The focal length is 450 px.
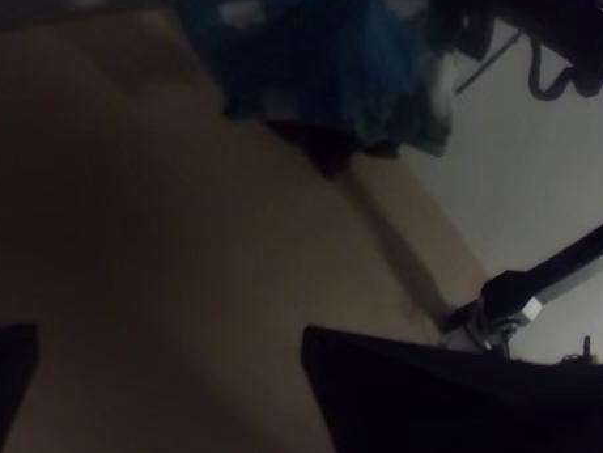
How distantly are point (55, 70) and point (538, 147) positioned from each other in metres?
1.376

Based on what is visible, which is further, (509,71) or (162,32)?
(509,71)

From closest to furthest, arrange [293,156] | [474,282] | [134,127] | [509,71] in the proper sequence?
[134,127] < [293,156] < [474,282] < [509,71]

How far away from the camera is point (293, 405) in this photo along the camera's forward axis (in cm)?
40.9

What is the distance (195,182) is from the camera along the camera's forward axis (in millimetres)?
474

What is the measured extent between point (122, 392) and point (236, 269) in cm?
17.8

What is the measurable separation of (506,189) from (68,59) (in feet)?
4.515

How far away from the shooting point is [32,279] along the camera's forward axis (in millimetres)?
300

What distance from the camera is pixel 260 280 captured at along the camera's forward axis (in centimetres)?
46.3

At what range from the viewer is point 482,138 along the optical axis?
4.615ft

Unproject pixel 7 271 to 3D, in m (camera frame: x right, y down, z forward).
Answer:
(-0.220, 0.036, 0.288)

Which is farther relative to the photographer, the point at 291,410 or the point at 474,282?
the point at 474,282

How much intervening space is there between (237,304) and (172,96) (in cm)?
27.2

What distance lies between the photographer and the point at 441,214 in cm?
86.9

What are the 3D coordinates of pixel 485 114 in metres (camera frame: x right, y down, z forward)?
(0.625, -0.350, 1.370)

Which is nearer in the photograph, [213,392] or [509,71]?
[213,392]

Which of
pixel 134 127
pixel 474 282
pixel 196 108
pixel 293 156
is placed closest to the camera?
pixel 134 127

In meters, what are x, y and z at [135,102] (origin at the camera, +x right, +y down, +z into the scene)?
(-0.185, -0.144, 0.478)

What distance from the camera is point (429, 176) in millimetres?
1564

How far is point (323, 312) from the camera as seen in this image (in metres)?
0.502

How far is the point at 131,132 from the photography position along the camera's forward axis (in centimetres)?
44.9

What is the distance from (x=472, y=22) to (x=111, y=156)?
0.353 m

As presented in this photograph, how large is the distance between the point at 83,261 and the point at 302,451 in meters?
0.266
